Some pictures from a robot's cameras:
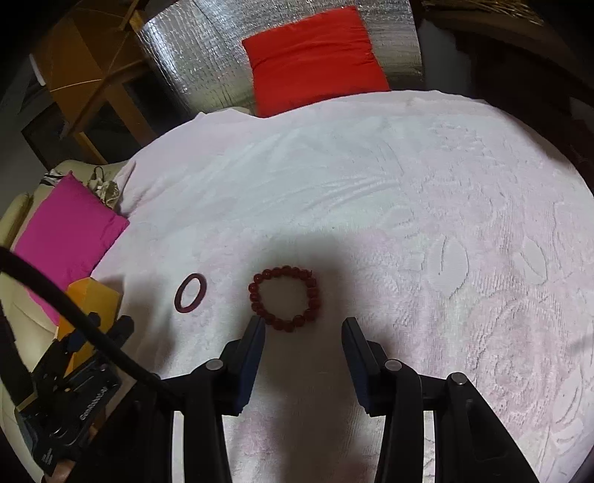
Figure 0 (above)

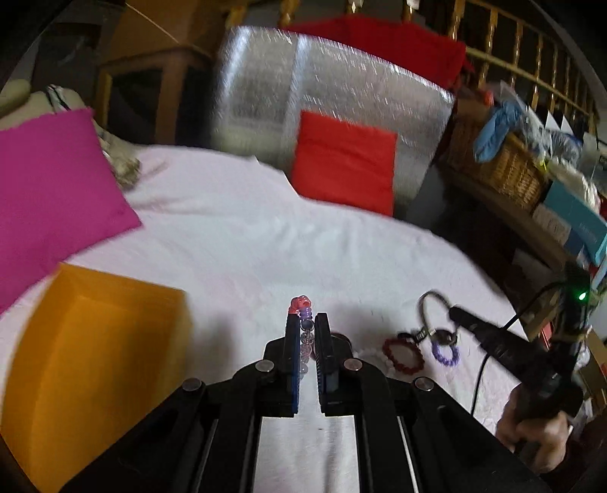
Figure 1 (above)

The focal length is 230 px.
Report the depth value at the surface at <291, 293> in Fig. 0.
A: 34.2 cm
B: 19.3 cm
B
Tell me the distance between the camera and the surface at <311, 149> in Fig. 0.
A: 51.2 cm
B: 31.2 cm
B
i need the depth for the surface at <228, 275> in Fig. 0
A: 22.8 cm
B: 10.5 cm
A
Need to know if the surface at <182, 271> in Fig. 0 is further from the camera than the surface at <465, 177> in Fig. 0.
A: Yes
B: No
A
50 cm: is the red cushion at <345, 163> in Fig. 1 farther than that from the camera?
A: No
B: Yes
B
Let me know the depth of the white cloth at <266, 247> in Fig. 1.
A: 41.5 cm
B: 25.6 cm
A
